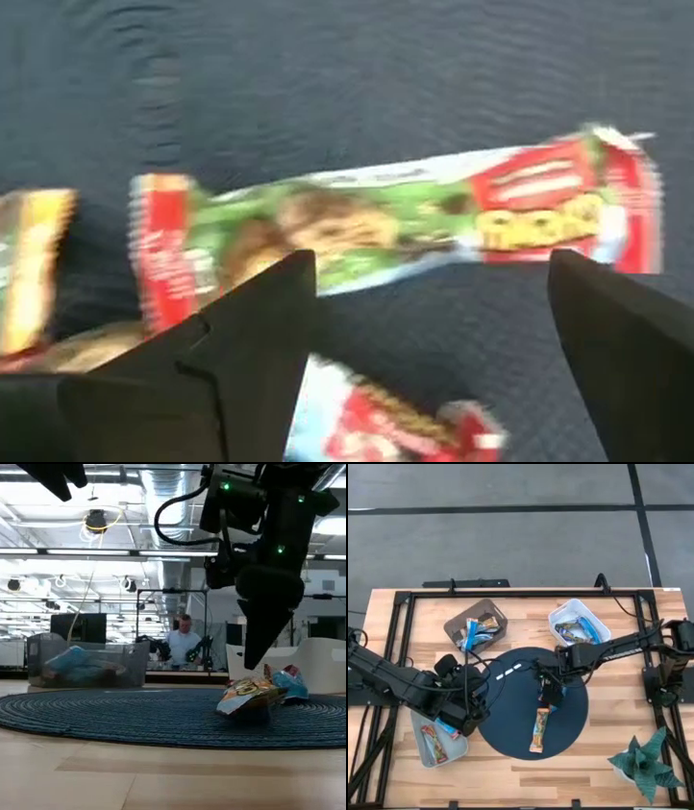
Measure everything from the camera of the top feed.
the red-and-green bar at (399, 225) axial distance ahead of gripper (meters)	0.02
